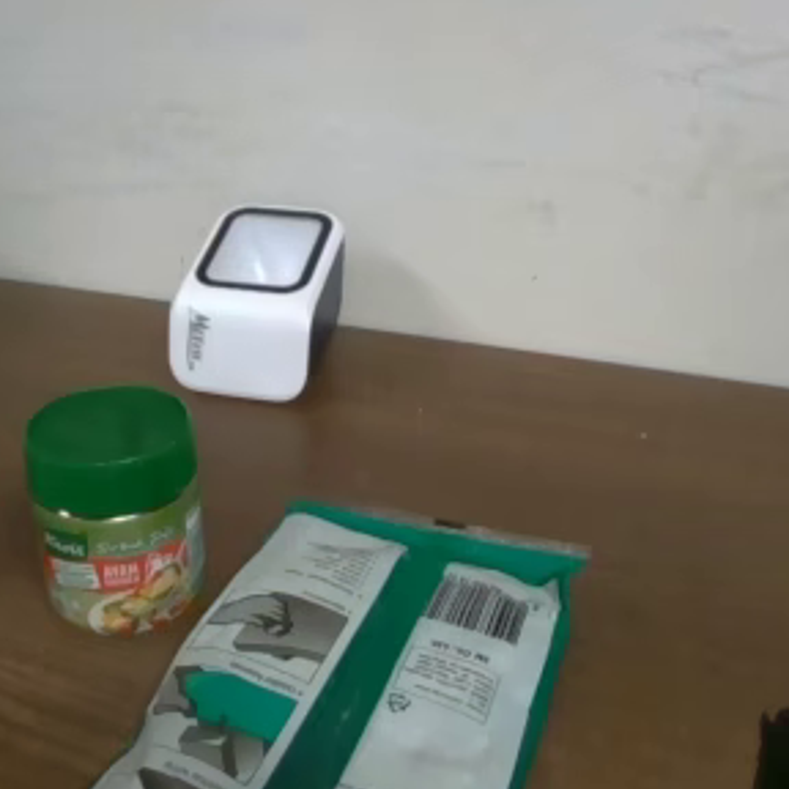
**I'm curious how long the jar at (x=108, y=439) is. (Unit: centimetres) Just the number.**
9.8

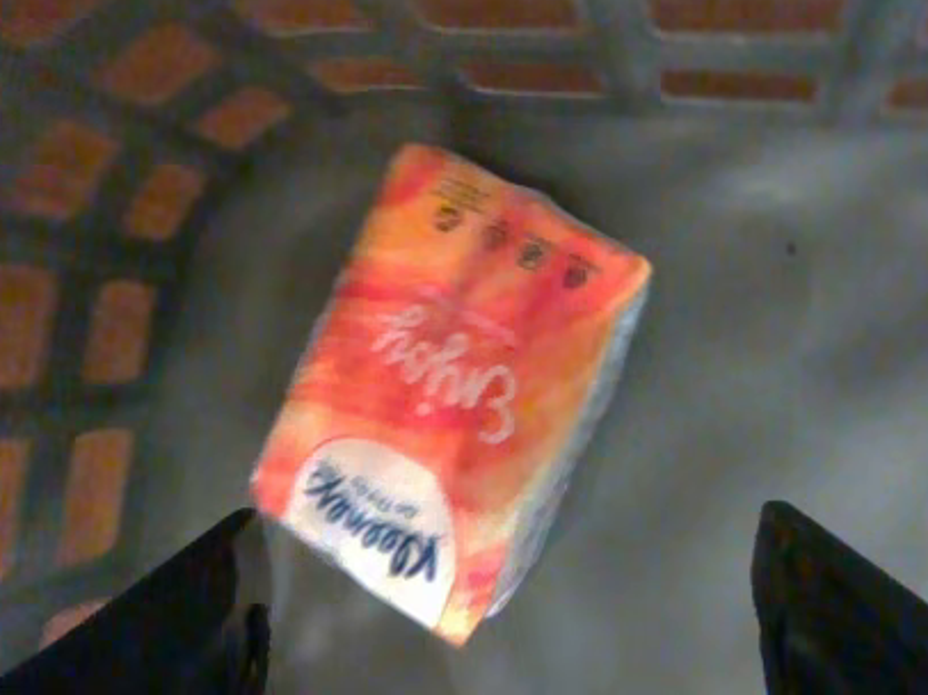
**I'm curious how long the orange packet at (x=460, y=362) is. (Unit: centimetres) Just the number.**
7.7

